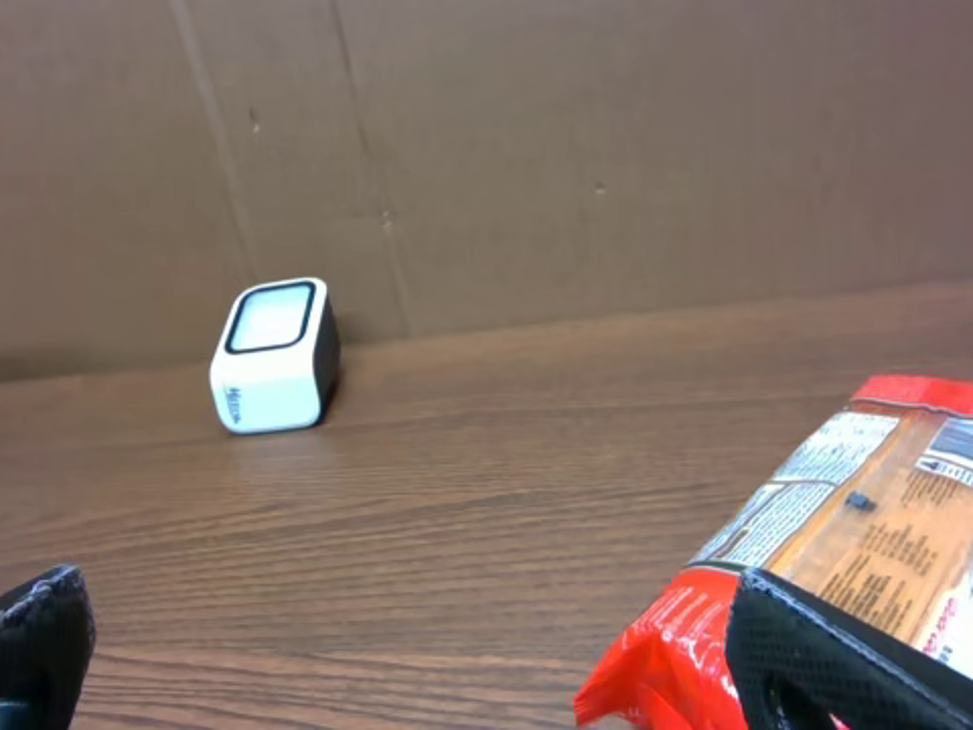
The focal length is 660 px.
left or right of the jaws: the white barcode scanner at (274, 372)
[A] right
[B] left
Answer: B
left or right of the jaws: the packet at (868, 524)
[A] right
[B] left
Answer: A
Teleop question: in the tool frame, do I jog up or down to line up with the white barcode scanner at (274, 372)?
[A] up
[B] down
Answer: B
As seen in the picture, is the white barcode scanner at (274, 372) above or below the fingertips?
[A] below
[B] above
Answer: B
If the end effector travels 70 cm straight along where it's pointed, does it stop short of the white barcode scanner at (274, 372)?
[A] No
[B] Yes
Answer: A
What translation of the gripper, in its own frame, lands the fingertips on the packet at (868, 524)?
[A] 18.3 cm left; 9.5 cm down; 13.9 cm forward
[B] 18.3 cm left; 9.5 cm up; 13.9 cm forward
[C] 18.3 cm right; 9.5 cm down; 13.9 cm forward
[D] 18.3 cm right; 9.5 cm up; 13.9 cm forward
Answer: C
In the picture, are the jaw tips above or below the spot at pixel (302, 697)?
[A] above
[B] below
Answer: A
